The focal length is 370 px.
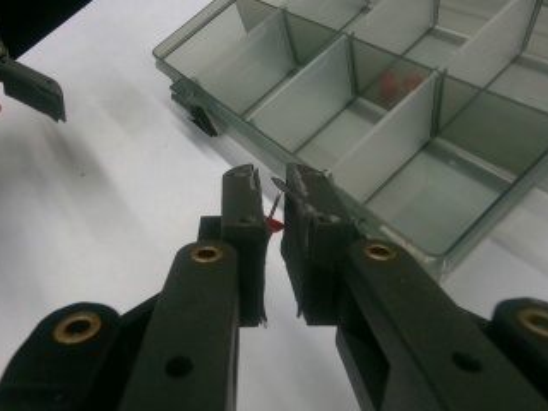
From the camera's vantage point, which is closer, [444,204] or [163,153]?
[444,204]

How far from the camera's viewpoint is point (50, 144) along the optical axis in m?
0.28

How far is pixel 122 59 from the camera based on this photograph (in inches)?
11.96

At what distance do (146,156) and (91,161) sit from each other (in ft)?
0.15

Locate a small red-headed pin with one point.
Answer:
(273,225)

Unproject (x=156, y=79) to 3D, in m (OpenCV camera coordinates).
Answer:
(-0.089, -0.096, 0.276)

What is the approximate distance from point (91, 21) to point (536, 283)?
0.41 meters

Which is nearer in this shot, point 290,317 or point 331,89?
point 290,317

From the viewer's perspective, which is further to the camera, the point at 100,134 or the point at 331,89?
the point at 100,134

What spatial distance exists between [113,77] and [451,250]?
0.28 meters

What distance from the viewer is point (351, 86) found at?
0.20m

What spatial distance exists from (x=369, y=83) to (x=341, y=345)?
147mm

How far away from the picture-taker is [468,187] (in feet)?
0.55

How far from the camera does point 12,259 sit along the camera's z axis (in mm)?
226

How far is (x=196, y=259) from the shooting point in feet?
0.23

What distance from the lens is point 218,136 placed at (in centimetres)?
22.7

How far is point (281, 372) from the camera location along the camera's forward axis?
150 millimetres

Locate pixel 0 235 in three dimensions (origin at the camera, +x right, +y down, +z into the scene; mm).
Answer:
(-188, 21, 240)
